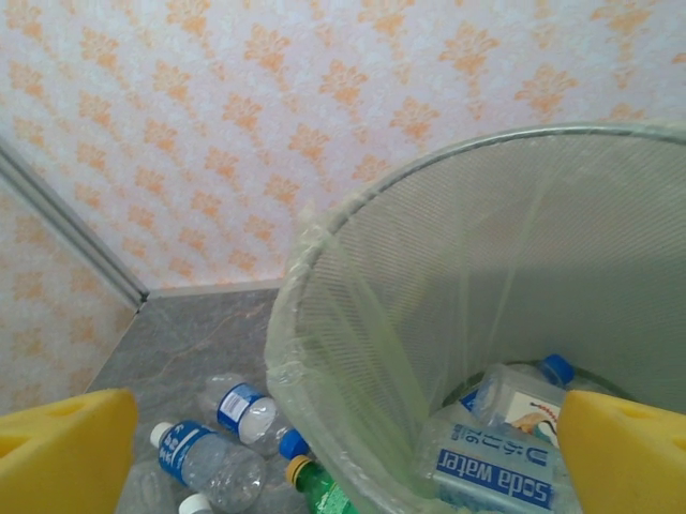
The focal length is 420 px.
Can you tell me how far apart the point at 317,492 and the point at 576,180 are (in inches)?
13.65

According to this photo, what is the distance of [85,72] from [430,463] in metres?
0.614

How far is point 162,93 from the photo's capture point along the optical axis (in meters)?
0.546

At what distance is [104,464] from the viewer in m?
0.081

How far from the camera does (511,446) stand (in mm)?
304

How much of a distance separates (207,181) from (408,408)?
45.1 centimetres

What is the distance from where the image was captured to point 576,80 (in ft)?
1.417

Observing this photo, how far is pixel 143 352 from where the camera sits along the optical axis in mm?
712

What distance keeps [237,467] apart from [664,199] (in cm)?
43.9

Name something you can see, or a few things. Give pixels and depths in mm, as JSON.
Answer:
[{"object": "ribbed translucent bin", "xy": [354, 311], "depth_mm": 298}]

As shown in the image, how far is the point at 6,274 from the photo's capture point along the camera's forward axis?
0.667 meters

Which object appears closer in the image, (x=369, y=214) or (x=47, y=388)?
(x=369, y=214)

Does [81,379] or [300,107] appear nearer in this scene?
[300,107]

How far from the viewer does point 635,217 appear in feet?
0.913

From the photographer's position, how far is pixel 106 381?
690 mm

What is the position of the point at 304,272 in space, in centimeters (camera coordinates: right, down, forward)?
(-2.6, 1.2, 26.0)

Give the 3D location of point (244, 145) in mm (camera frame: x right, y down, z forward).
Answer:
(-141, -150, 576)

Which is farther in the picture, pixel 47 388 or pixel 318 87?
pixel 47 388
